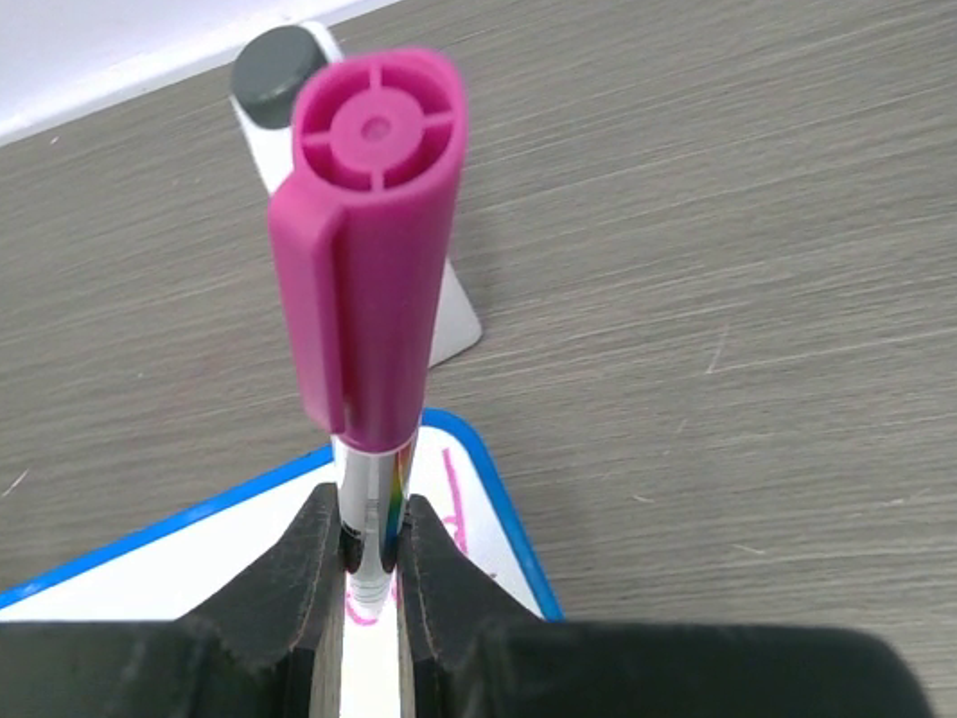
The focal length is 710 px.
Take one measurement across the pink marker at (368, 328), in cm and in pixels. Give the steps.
Actual span ≈ 1.4 cm
Endpoints: (285, 315), (431, 339)
Span in pixels = sqrt((431 - 285)^2 + (339 - 315)^2) = 148 px
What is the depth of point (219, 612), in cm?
8.1
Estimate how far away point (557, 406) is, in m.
0.35
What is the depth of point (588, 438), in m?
0.34
